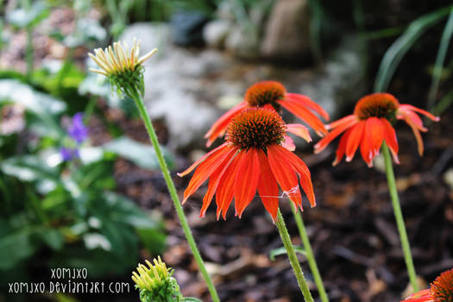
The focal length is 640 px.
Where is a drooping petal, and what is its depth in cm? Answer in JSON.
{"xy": [267, 185], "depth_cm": 33.7}
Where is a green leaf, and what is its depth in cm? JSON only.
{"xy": [138, 153], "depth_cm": 73.7}
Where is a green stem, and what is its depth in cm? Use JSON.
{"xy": [399, 216], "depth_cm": 40.0}
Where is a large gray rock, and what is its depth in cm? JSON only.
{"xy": [176, 84], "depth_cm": 120.3}
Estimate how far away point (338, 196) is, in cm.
88.7
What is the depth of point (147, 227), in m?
0.792
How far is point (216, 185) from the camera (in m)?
0.339
